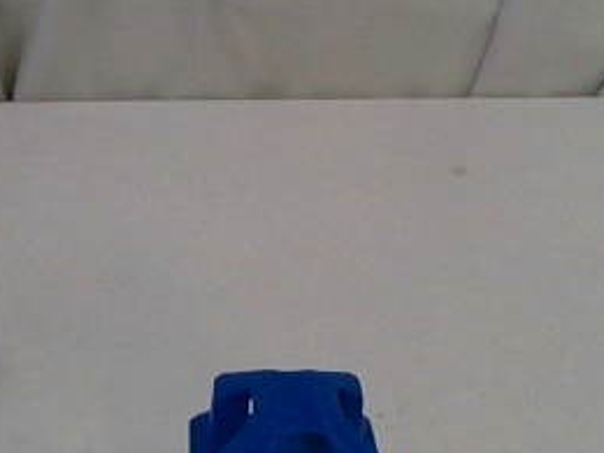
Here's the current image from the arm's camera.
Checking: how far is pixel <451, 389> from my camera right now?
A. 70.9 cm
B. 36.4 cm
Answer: B. 36.4 cm
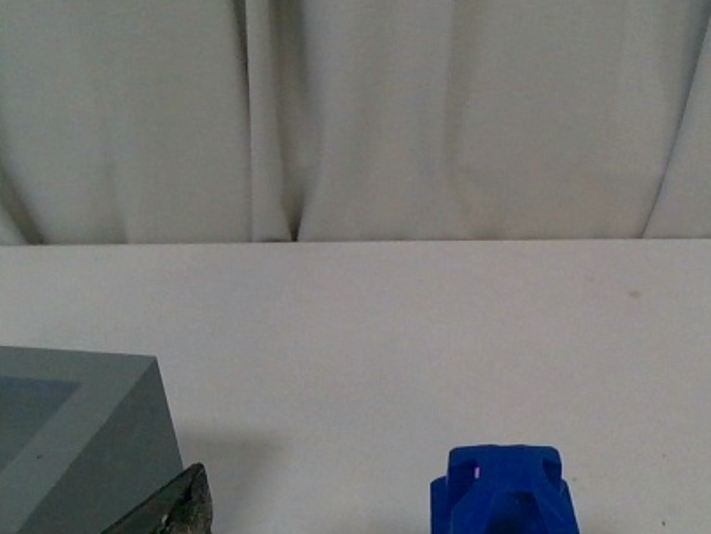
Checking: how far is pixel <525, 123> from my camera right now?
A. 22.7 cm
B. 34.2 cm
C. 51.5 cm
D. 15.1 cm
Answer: C. 51.5 cm
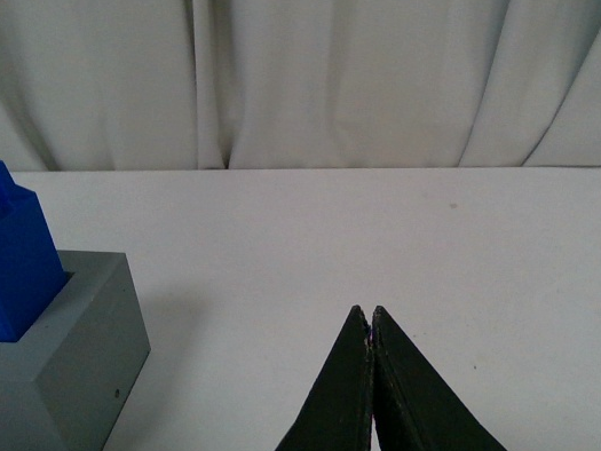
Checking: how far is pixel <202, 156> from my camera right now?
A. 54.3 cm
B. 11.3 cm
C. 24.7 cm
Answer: A. 54.3 cm
